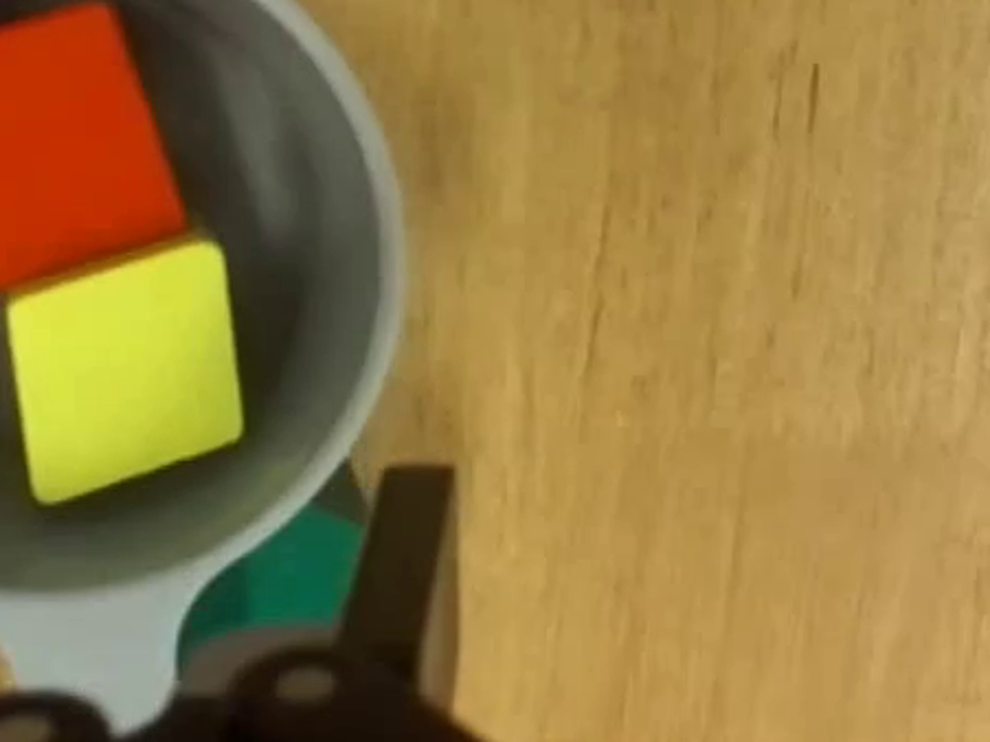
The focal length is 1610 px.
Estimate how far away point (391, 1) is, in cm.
25.3
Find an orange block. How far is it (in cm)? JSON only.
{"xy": [7, 106], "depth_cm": 21.1}
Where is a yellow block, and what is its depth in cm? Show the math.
Location: (124, 336)
Edges: (17, 403), (231, 335)
Span in pixels = sqrt((231 - 17)^2 + (403 - 335)^2) = 225 px
Physical span: about 2.9 cm
Distance from the camera = focal length * physical span / span in pixels = 1610 * 2.9 / 225 = 20.8 cm
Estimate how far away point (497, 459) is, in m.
0.272
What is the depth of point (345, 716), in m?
0.111
